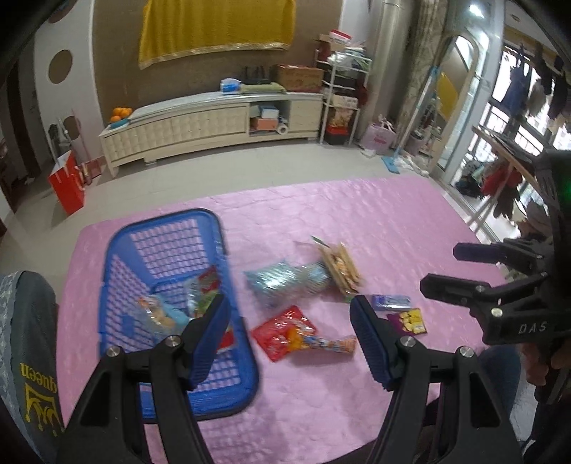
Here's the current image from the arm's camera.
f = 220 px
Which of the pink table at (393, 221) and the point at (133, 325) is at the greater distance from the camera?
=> the pink table at (393, 221)
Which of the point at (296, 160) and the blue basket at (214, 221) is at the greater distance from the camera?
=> the point at (296, 160)
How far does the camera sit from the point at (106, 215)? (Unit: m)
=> 0.988 m
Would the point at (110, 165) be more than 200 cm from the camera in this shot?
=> no
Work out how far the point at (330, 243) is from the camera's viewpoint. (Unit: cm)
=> 44.0 cm
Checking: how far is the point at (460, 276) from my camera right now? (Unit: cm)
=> 41.2 cm
